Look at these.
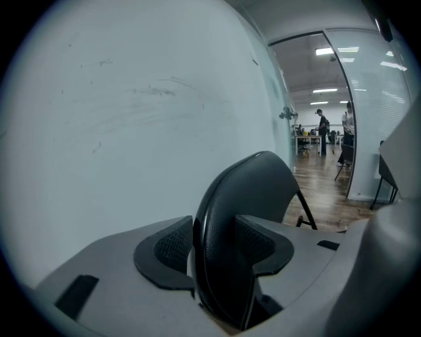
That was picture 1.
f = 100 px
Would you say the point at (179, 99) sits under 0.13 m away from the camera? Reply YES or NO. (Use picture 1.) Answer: NO.
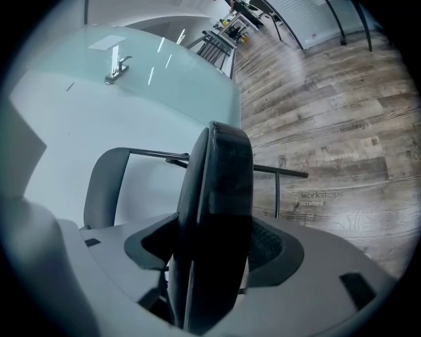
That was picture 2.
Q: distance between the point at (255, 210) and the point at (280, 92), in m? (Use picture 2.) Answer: It's about 0.892 m.
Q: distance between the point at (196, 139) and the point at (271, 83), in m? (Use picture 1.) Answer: About 1.084 m.
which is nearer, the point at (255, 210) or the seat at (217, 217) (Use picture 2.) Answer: The seat at (217, 217) is in front.
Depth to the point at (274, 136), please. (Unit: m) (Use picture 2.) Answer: Somewhere near 0.567 m.
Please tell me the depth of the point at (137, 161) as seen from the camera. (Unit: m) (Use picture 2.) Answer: That's 0.482 m.
